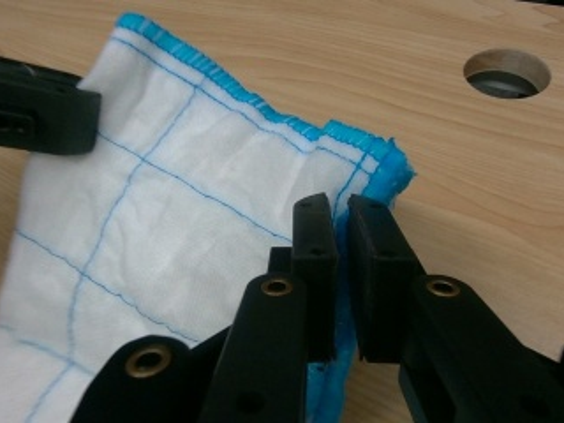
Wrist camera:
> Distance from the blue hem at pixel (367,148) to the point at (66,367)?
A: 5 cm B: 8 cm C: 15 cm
C
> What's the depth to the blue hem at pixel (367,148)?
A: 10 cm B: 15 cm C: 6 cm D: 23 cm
A
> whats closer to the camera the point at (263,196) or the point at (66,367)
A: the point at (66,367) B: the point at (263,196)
B
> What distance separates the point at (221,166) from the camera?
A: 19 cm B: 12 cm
B
